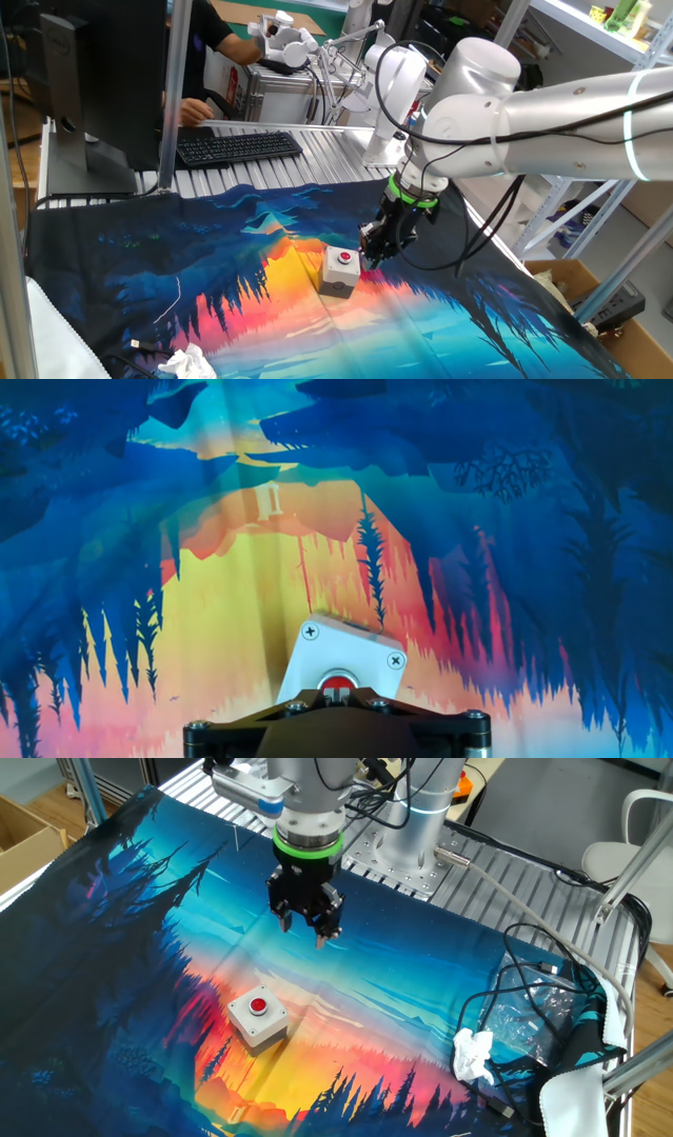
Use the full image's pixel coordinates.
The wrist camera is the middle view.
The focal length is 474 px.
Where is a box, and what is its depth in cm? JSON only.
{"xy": [339, 663], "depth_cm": 31.3}
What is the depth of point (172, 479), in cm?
39.2
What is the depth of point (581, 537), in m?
0.39
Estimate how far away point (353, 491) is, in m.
0.39
